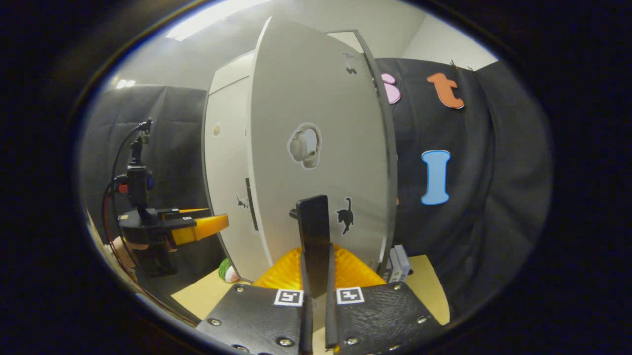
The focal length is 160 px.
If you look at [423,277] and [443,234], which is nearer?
[423,277]

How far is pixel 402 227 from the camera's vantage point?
0.647 meters

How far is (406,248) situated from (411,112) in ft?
2.432

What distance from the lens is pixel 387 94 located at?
0.587m

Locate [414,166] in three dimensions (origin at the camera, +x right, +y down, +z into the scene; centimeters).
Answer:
(41.9, -7.1, 59.6)

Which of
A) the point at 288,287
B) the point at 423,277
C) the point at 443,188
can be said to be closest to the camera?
the point at 288,287

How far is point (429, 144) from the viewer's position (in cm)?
55.4

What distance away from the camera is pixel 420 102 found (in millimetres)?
537

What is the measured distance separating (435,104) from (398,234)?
73.5 centimetres

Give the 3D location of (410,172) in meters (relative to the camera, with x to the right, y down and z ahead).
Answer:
(0.405, -0.045, 0.605)

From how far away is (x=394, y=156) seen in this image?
245mm

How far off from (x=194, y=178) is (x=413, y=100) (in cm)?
121.3

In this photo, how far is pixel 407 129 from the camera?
0.582 metres

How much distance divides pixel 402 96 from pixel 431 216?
647 mm

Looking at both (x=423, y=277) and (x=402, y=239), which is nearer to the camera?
(x=423, y=277)

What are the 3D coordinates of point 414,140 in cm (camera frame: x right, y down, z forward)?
(42.1, -20.3, 58.0)

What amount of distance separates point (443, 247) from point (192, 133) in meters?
1.576

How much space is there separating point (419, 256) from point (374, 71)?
0.888 metres

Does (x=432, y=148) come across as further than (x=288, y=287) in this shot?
Yes

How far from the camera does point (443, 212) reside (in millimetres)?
553

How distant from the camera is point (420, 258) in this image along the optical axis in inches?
23.18

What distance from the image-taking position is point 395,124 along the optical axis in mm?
597

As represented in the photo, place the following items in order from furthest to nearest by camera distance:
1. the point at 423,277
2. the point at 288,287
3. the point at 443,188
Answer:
1. the point at 443,188
2. the point at 423,277
3. the point at 288,287
